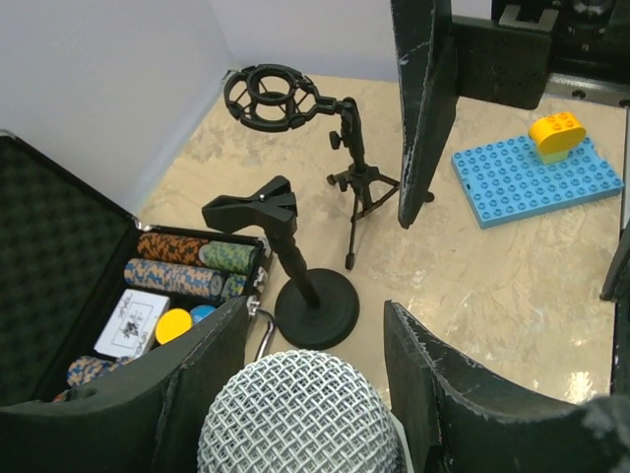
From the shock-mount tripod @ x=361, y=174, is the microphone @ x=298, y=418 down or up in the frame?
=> down
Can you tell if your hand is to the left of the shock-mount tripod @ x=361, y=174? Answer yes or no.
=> Yes.
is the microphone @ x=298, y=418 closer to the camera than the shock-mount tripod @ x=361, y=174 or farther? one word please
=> closer
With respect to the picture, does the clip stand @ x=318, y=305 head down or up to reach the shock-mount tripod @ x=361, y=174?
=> up
